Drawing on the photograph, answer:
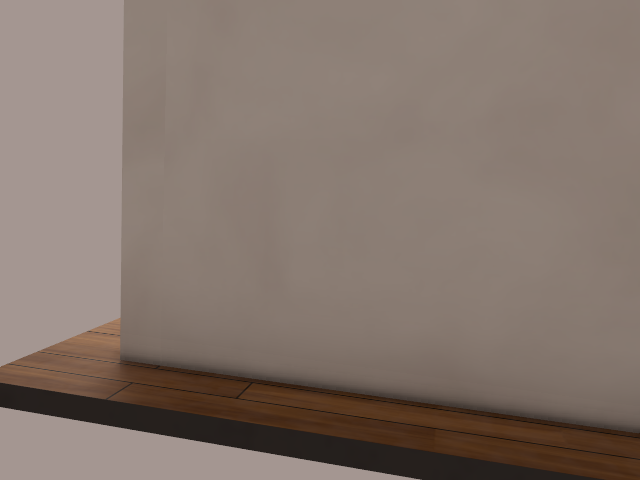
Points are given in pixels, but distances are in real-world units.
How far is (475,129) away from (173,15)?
2.130 ft

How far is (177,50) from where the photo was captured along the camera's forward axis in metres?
1.158

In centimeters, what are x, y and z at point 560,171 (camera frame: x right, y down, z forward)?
(43.1, -12.3, 101.1)

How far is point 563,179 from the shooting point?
1.011m

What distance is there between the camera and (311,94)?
110.2 cm

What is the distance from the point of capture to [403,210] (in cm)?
108.3

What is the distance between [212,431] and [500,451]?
49.5cm

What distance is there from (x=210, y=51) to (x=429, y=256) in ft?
1.971

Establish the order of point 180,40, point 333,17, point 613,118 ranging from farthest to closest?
point 180,40
point 333,17
point 613,118

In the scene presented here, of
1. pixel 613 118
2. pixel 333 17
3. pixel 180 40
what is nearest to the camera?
pixel 613 118

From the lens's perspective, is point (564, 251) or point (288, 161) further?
point (288, 161)

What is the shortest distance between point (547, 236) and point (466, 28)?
0.406m

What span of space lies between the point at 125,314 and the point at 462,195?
766 millimetres

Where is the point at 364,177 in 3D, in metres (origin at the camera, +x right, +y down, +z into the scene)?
(0.086, -0.121, 1.094)

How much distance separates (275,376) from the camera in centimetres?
118.1

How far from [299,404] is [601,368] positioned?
1.838 feet

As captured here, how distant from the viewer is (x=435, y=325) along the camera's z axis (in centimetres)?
109.1

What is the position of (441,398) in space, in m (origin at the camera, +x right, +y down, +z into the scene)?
(0.238, 0.310, 1.103)

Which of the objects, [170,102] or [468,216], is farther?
[170,102]

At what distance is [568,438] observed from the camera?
0.989 m

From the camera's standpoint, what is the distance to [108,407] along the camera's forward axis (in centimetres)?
105.0

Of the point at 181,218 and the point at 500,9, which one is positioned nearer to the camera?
the point at 500,9

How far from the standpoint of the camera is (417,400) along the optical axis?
3.658 ft
